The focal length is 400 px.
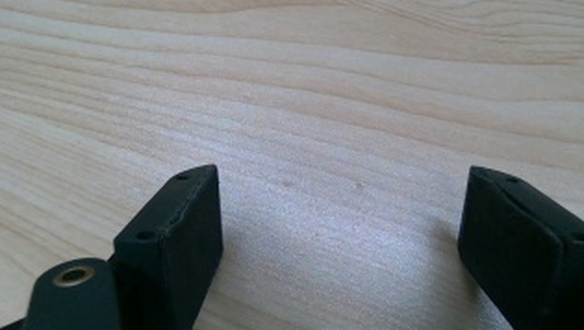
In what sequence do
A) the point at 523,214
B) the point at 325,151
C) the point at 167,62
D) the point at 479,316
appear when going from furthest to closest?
the point at 167,62 > the point at 325,151 > the point at 479,316 > the point at 523,214

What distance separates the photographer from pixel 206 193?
0.080m

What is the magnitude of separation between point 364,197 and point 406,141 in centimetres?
2.4

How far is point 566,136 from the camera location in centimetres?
12.0

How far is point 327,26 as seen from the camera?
0.147 meters

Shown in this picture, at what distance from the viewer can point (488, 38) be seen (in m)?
0.142

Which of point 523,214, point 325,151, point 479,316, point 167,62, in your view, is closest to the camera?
point 523,214

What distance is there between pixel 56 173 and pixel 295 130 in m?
0.071

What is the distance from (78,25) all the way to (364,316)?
14.1 centimetres

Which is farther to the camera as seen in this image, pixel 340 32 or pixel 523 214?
pixel 340 32

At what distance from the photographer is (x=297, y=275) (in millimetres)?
101

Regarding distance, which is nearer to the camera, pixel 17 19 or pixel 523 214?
pixel 523 214

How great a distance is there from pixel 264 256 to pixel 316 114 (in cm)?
4.8

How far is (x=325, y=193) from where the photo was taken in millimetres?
113

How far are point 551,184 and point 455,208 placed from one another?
30 millimetres

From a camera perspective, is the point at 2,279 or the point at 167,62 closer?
the point at 2,279

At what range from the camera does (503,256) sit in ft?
0.244

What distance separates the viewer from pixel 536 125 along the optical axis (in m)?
0.122

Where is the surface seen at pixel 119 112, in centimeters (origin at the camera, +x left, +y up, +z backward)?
(5.4, 1.7, -13.0)

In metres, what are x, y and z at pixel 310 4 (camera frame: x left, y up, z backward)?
(-0.007, 0.060, -0.154)

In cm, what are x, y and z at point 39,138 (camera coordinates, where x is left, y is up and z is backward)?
(7.7, 0.8, -12.6)

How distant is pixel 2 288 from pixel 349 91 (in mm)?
110

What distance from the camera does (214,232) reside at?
8.6 centimetres
